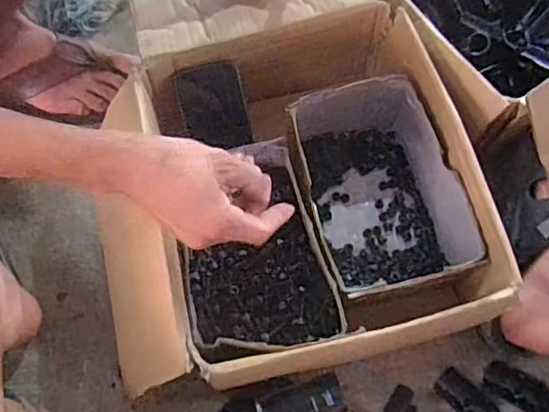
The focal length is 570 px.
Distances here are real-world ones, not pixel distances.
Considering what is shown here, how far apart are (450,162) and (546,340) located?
0.601 ft

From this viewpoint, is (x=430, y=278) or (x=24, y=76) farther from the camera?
(x=24, y=76)

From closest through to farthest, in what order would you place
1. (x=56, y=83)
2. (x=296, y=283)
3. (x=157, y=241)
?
(x=157, y=241), (x=296, y=283), (x=56, y=83)

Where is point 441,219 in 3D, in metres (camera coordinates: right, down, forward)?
(0.173, 0.011, 0.609)

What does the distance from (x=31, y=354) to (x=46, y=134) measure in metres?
0.299

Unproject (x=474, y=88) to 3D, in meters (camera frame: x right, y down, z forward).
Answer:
(0.201, -0.121, 0.581)

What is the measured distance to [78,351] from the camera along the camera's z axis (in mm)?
605

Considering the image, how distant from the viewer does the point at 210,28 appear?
0.584 m

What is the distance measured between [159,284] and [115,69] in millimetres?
312

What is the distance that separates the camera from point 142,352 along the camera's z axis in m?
0.534

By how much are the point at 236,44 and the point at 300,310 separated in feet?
0.909

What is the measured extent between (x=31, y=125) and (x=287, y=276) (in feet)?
0.922

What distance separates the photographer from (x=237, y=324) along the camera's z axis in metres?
0.543

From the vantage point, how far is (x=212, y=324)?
1.767 ft

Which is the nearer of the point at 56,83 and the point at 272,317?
the point at 272,317

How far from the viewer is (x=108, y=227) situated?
59.8cm

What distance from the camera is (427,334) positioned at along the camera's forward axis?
49.3 cm

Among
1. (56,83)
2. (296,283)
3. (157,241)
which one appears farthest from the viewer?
(56,83)

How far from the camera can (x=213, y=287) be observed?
0.552 meters

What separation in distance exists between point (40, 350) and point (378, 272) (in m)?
0.367

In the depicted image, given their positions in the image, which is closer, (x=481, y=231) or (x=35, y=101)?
(x=481, y=231)

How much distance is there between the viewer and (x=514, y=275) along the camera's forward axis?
50.5 centimetres

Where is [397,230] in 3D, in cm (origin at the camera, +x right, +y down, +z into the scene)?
(13.4, 2.5, 64.5)
